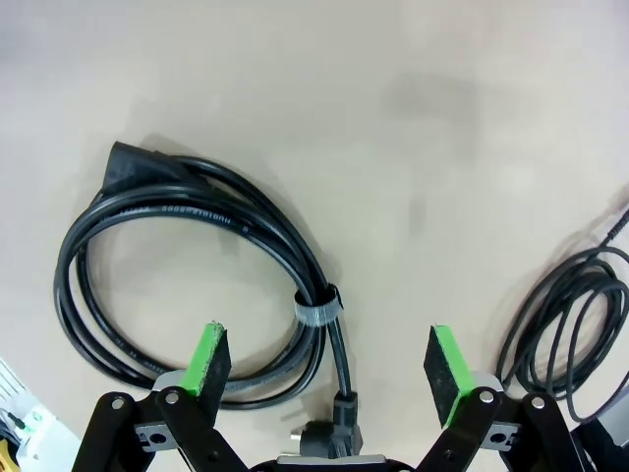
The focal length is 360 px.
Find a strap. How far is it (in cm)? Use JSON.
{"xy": [316, 313], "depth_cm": 16.5}
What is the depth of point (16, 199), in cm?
14.8
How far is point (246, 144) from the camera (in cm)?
15.3
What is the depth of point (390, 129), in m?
0.16
